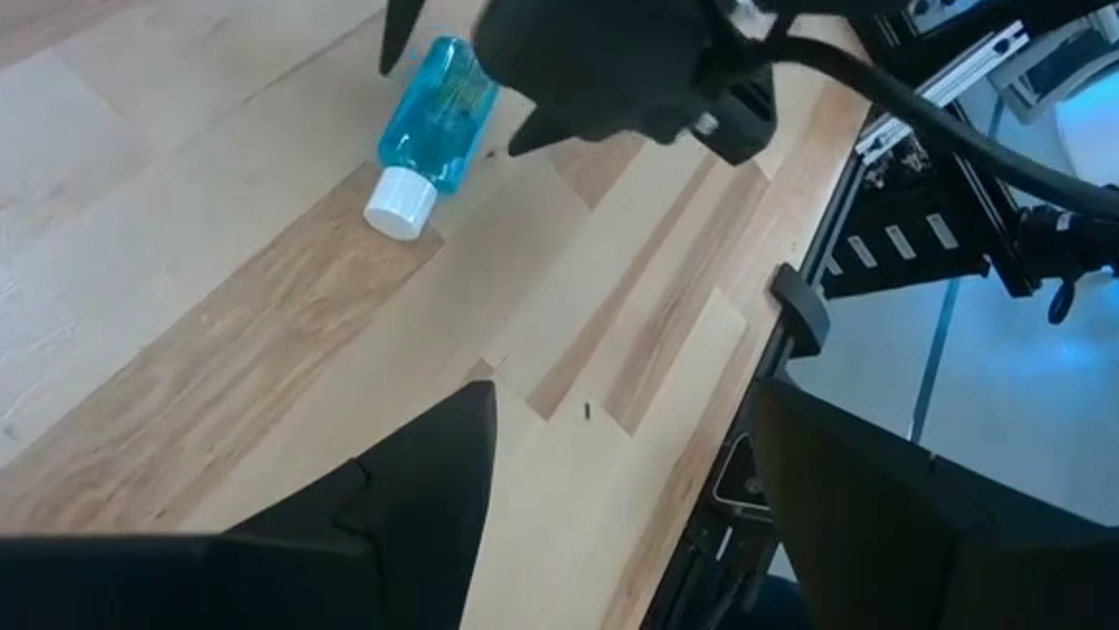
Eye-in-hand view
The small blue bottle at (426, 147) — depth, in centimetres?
25.0 cm
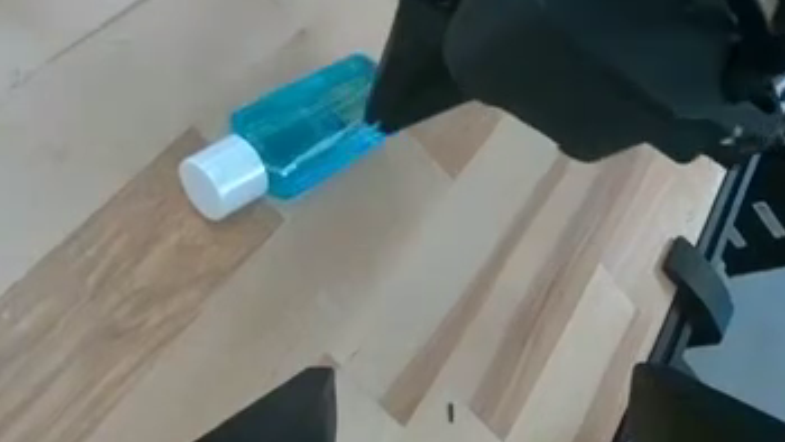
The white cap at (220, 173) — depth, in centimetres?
23.6 cm
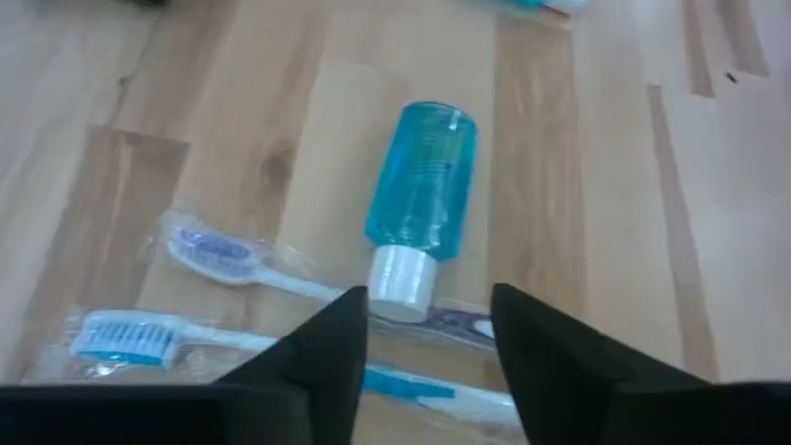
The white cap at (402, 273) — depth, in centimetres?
13.6 cm
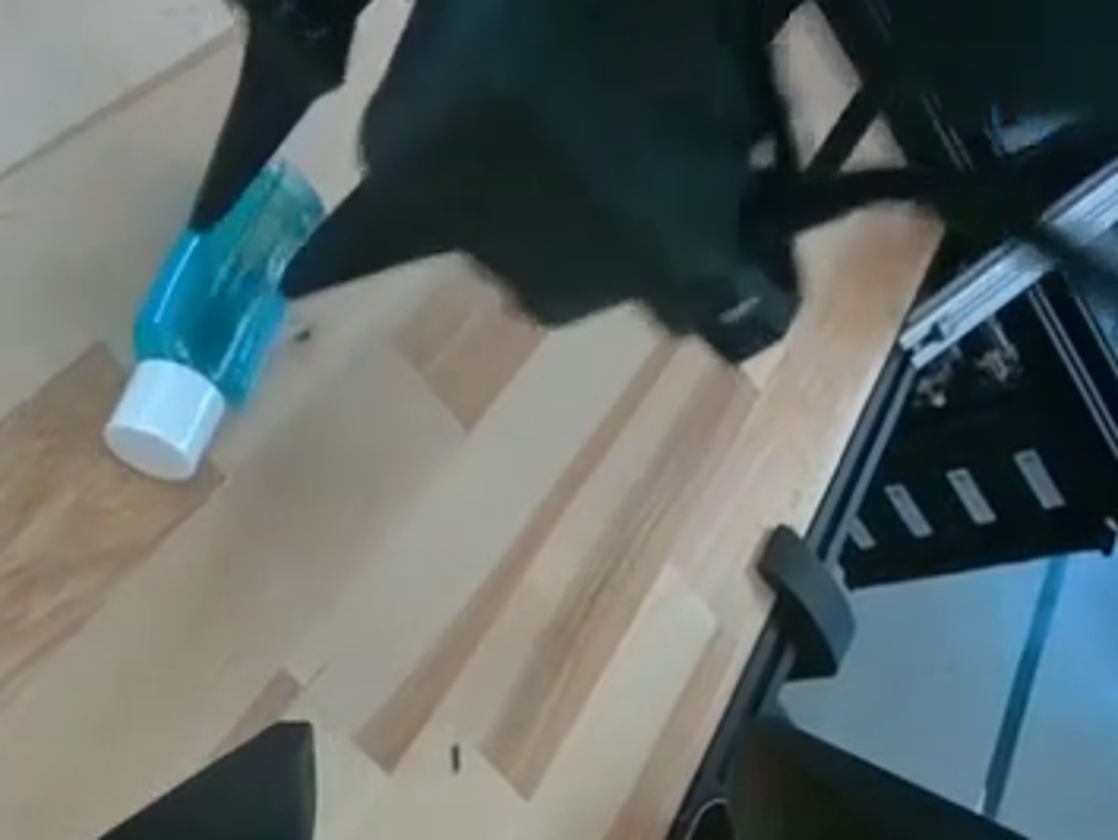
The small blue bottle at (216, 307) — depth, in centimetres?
25.1 cm
